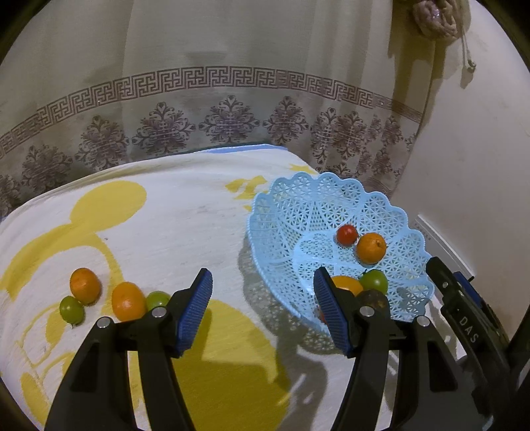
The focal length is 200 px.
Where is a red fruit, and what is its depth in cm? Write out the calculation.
Pixel: (346, 234)
Opposite edges: (337, 243), (355, 227)
Span in the image = sqrt((355 - 337)^2 + (243 - 227)^2) = 24 px
Real span ≈ 2.9 cm
Distance from the camera = focal length * real span / span in the image = 200 * 2.9 / 24 = 24.2 cm
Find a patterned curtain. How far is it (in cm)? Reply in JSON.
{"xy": [198, 99], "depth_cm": 37.3}
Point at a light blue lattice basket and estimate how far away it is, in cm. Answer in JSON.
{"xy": [282, 212], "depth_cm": 24.1}
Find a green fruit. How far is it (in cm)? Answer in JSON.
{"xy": [375, 281], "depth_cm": 17.6}
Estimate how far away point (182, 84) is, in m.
0.328
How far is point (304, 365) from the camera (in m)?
0.140
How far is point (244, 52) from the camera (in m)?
0.330
